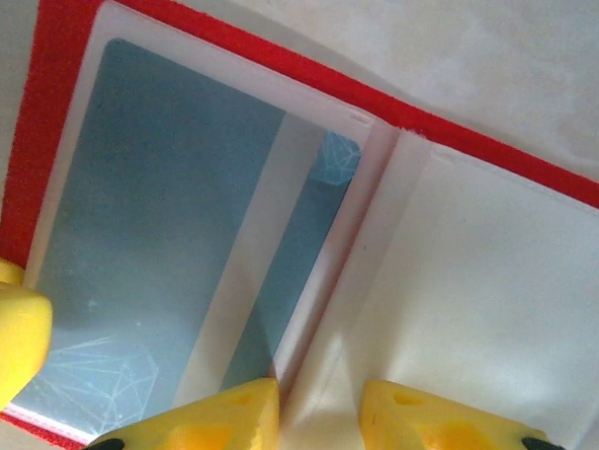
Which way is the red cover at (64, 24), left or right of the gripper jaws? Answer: left
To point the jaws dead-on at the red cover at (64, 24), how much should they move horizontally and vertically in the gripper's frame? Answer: left 5.7 centimetres, up 7.9 centimetres
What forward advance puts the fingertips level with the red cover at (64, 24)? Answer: 3.0 centimetres
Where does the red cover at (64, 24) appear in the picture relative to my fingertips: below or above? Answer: above
